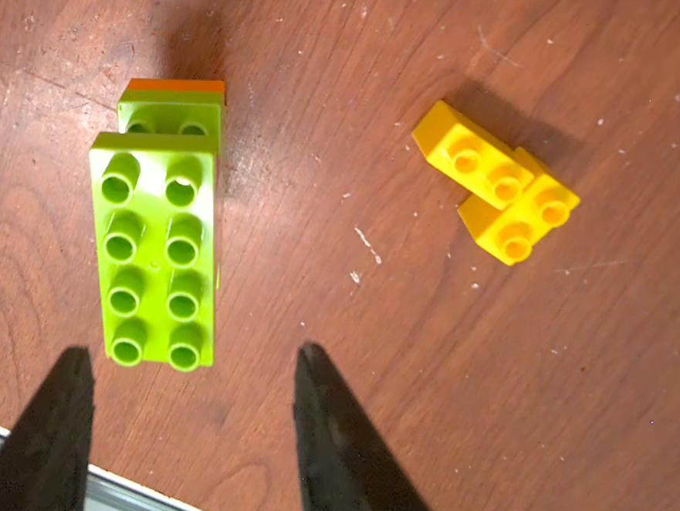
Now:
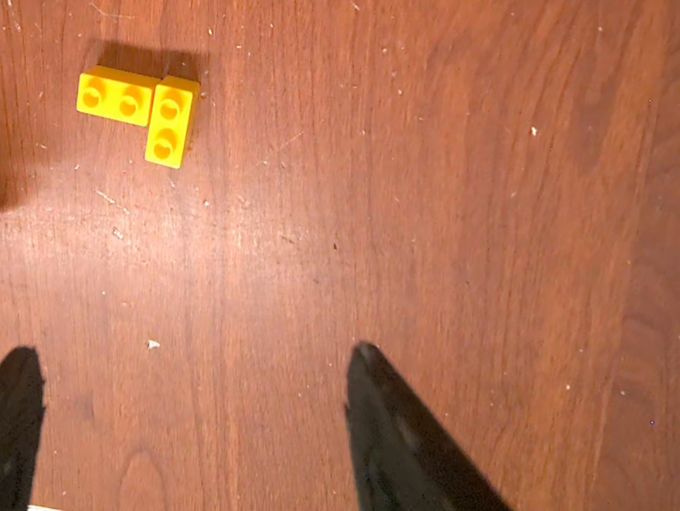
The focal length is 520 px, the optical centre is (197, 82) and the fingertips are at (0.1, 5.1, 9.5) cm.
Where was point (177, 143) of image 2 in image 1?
[530, 243]
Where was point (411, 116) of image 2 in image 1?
out of view
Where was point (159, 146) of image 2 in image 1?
[515, 242]
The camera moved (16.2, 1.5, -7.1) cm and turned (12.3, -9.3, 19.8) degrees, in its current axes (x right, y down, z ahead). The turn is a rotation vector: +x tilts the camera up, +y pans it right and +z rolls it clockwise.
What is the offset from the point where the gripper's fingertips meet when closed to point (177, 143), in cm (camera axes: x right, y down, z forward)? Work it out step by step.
Match in image 1: (530, 243)
Lens distortion: small
Without the rotation = (530, 243) rotated by (-12.3, 9.3, -19.8) degrees = (763, 235)
Parallax in x = 763 - 177 = 586 px
Pixels from centre = 763 - 197 = 566 px
Depth = (focal length * move right - pixels from centre * move ahead) / parallax = (520 * 16.2 - 566 * (-7.1)) / 586 = (8424 - (-4018.6)) / 586 = 12442.6 / 586 = 21.2 cm
Right of the camera ≈ -0.8 cm
Down from the camera ≈ 2.3 cm
From the fingertips = (right, down, depth) - fingertips = (-0.8, 2.3, 21.2) - (0.1, 5.1, 9.5) = (-0.9, -2.8, 11.7) cm
Between the fingers? no
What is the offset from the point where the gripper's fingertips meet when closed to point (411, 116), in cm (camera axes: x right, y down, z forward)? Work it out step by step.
Match in image 1: out of view, so can't triangulate
Depth ≈ 21.5 cm
Right of the camera = (x - centre x) * depth / focal length = (411 - 197) * 21.5 / 520 = 8.8 cm
Down from the camera = (y - centre y) * depth / focal length = (116 - 82) * 21.5 / 520 = 1.4 cm
From the fingertips = (right, down, depth) - fingertips = (8.8, 1.4, 21.5) - (0.1, 5.1, 9.5) = (8.7, -3.7, 12.0) cm
Between the fingers? no
